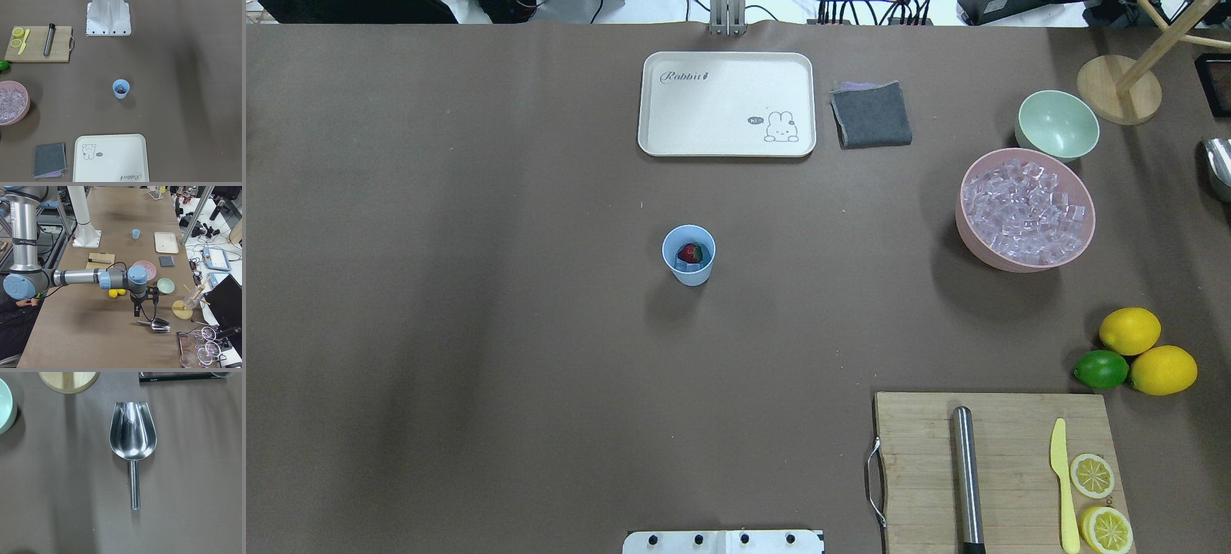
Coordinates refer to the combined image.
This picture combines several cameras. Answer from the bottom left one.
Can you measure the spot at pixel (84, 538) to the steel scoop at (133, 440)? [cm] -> Roughly 23.4 centimetres
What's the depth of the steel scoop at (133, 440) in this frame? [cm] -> Roughly 36.8 centimetres
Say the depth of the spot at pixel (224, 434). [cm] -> Roughly 40.7 centimetres
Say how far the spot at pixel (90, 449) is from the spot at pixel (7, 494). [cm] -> Roughly 20.4 centimetres
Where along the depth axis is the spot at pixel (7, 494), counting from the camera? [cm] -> Roughly 37.9 centimetres
